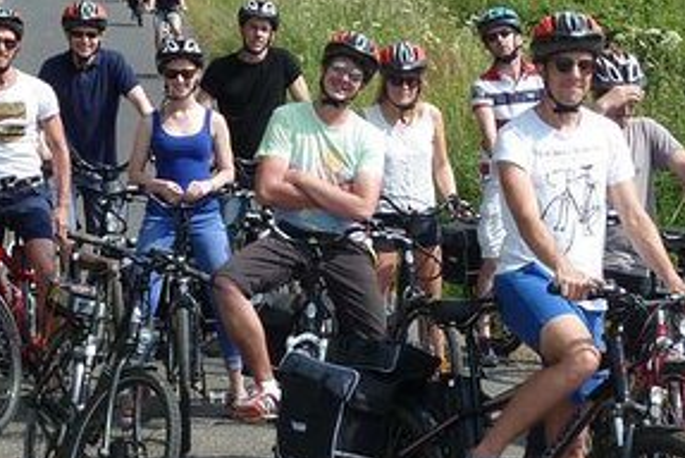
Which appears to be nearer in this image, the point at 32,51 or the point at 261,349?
the point at 261,349

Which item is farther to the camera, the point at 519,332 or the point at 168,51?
the point at 168,51

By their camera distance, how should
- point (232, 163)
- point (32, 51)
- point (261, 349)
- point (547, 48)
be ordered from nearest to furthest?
point (547, 48) → point (261, 349) → point (232, 163) → point (32, 51)

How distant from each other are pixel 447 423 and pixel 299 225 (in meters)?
2.02

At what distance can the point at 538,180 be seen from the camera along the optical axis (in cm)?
671

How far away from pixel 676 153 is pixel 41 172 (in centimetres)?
332

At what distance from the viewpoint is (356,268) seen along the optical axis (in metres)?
8.50

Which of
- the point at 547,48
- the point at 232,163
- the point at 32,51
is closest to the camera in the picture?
the point at 547,48

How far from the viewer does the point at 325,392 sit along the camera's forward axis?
6.94m

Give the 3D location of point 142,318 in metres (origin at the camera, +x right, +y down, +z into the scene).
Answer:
(-0.82, 0.37, 8.16)

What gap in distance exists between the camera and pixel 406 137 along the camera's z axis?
32.7 feet

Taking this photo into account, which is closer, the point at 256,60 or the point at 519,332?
the point at 519,332

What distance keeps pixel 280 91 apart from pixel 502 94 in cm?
129

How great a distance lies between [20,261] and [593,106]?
3.04m

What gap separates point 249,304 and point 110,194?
7.64ft

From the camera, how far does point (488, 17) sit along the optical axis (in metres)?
11.0

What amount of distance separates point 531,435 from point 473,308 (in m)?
0.49

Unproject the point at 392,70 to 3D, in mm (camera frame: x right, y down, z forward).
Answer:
(234, -739, 9273)

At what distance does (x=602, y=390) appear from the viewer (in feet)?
21.4

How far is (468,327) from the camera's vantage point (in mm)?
7149

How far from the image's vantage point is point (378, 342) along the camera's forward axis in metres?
7.10

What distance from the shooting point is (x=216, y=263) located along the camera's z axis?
9.60 meters

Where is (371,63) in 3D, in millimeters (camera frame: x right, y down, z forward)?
(126, -726, 8714)
